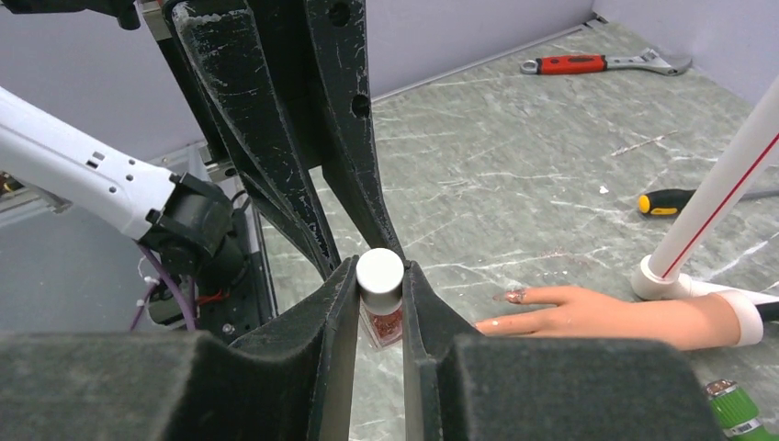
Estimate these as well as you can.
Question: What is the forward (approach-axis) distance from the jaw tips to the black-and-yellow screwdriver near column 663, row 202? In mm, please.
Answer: 227 millimetres.

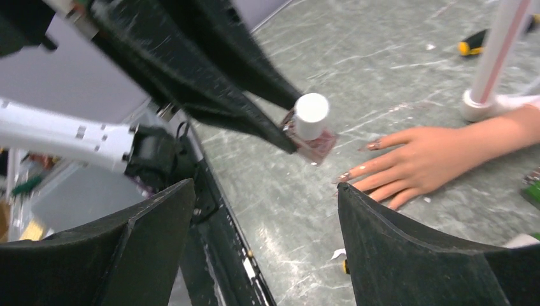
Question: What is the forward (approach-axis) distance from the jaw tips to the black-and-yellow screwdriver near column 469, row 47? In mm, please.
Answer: 297 millimetres.

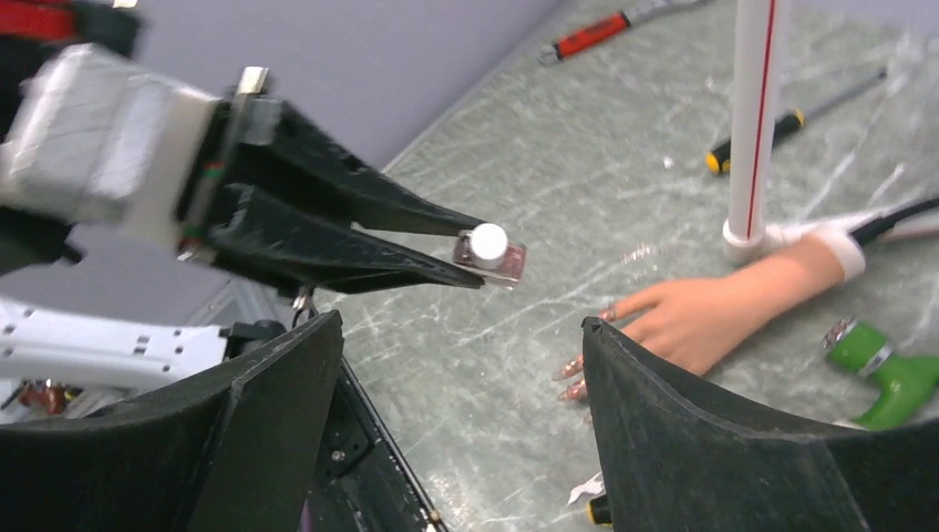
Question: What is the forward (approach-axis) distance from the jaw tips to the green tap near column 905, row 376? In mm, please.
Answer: 82 millimetres.

